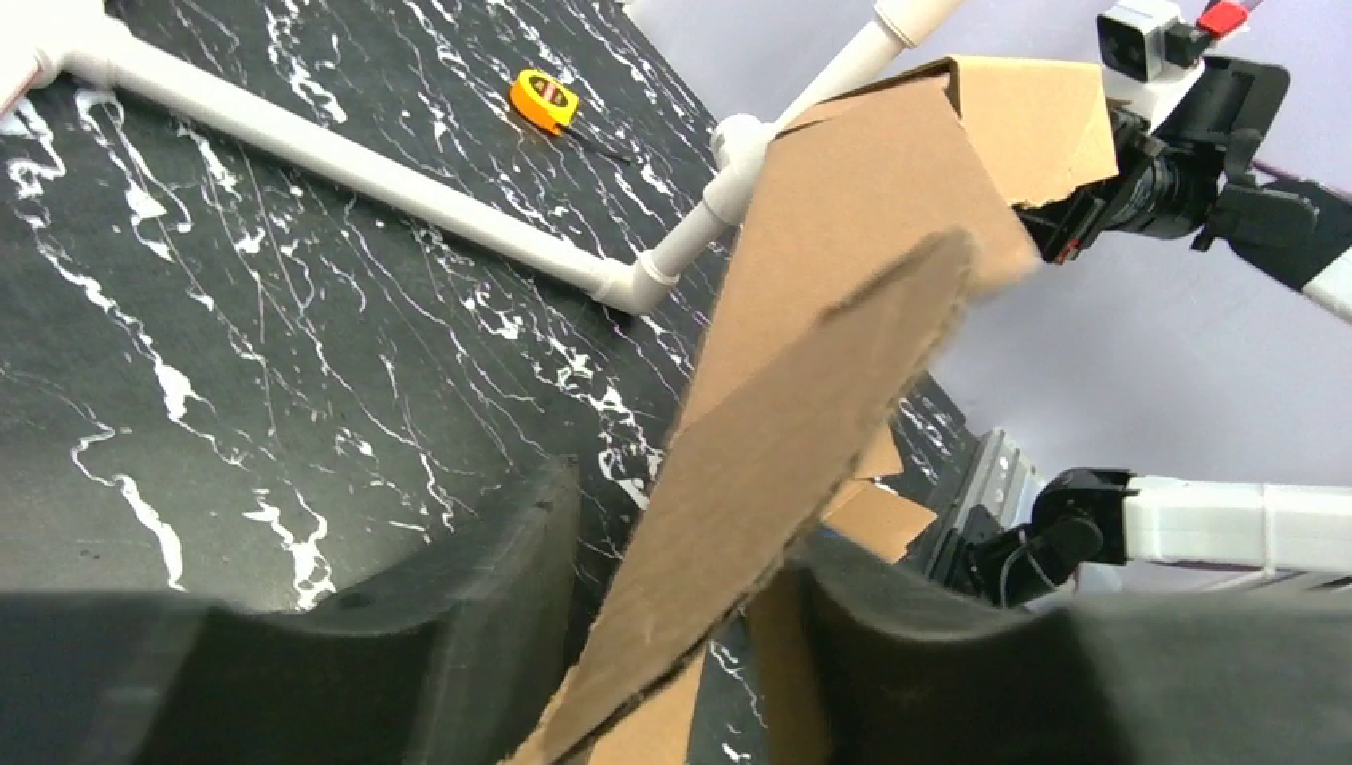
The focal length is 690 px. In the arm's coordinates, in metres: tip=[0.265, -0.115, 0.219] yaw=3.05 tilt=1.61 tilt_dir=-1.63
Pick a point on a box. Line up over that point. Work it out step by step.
Box: at (1016, 142)
Where the gripper would land: (341, 719)
Gap right in the picture: about 0.137 m
Gap up in the picture: about 0.191 m
Picture right, in the arm's axes = (cos(yaw), sin(yaw)) = (cos(3.05), sin(3.05)) = (-0.996, 0.091)
Picture up, in the arm's axes = (-sin(yaw), cos(yaw)) = (-0.091, -0.996)
Move = gap right * picture right + gap up * picture up = 0.137 * (-0.996, 0.091) + 0.191 * (-0.091, -0.996) = (-0.154, -0.178) m
Goal = tip + move = (0.265, -0.115) + (-0.154, -0.178) = (0.111, -0.293) m
Length of the move = sqrt((-0.154)^2 + (-0.178)^2) = 0.235 m
Already lined up (within 0.02 m)? 0.235 >= 0.02, so no
